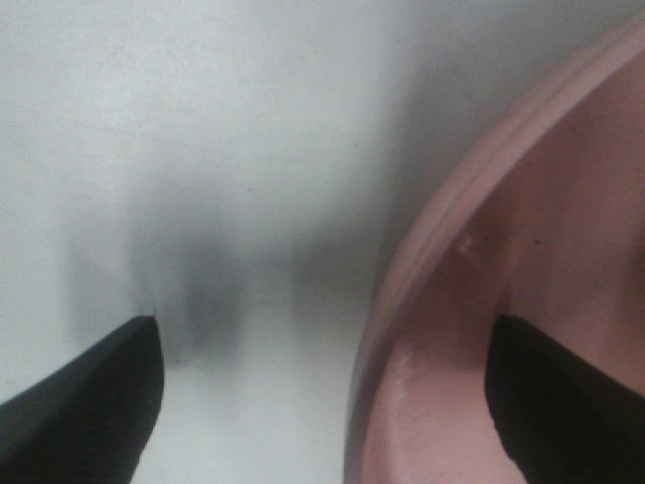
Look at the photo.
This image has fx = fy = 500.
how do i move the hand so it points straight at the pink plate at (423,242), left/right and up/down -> 23 millimetres to the right / 27 millimetres up
